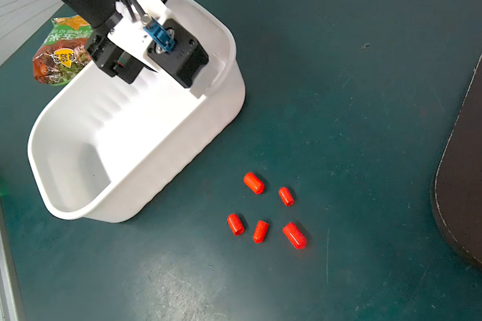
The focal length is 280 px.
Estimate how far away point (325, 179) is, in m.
0.28
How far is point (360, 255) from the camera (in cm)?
24.5
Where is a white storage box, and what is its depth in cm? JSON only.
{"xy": [117, 135], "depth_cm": 38.4}
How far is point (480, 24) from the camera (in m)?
0.28
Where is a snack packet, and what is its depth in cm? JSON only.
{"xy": [62, 58], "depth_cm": 39.6}
